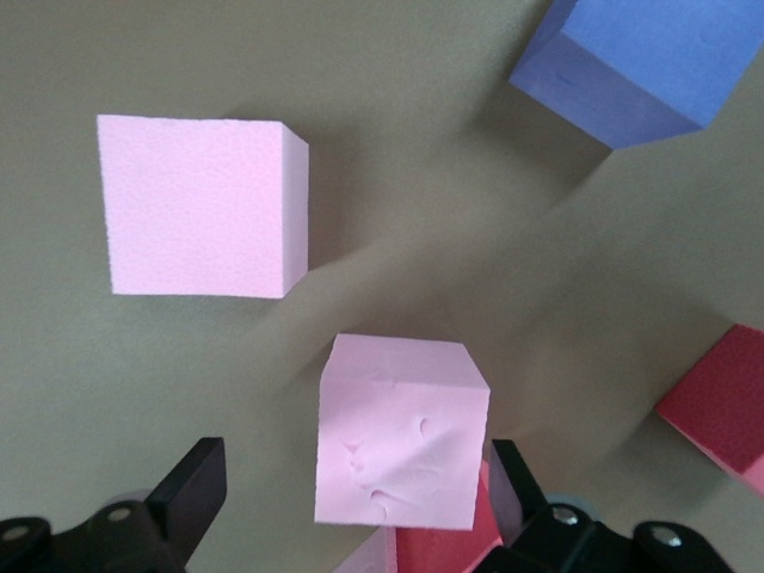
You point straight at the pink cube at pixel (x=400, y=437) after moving 1.6 cm to the right and 0.9 cm up.
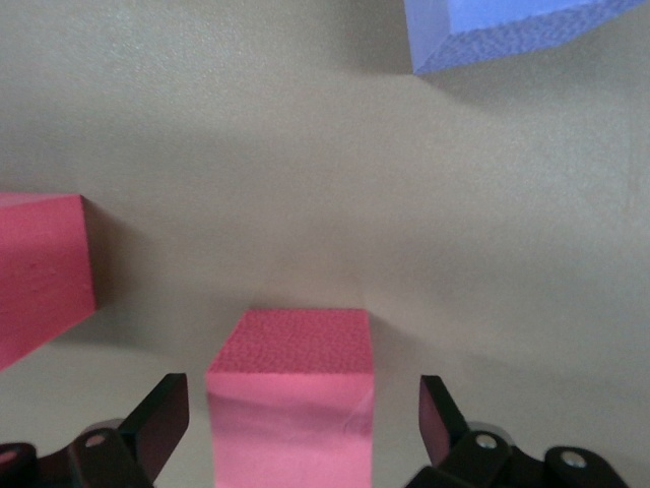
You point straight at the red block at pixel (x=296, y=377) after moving 0.1 cm to the left and 2.0 cm up.
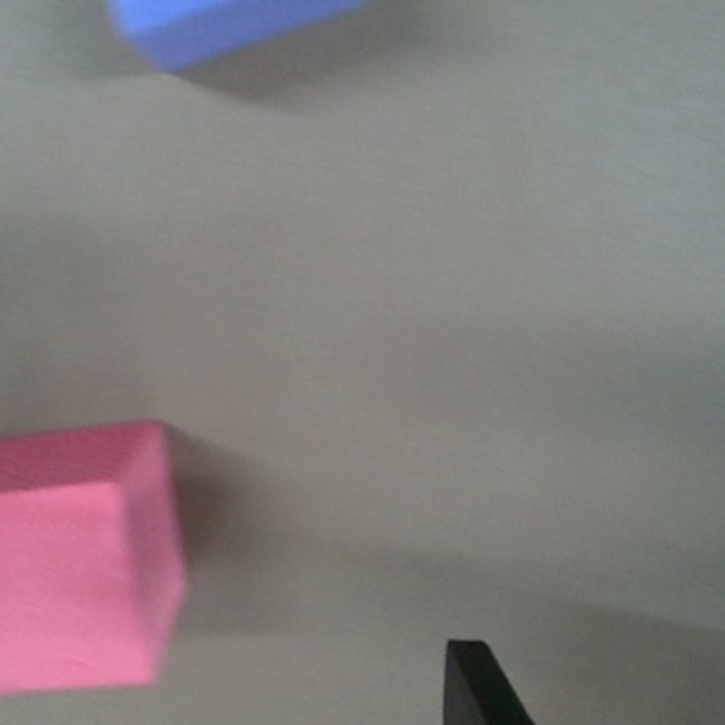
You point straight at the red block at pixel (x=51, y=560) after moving 4.4 cm to the left and 1.0 cm up.
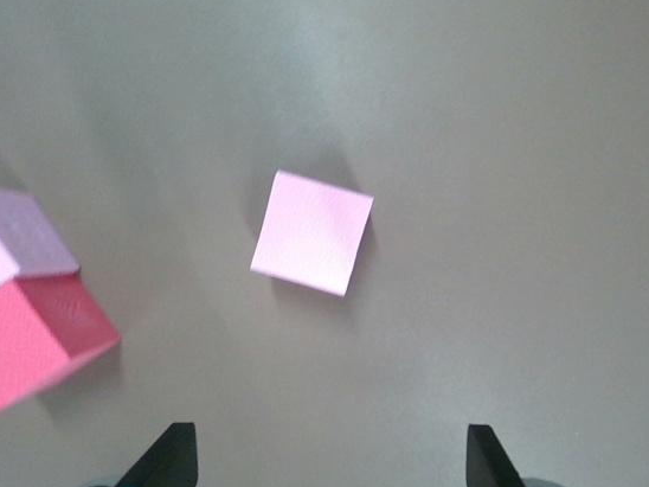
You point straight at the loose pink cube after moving 1.7 cm to the left and 7.8 cm up.
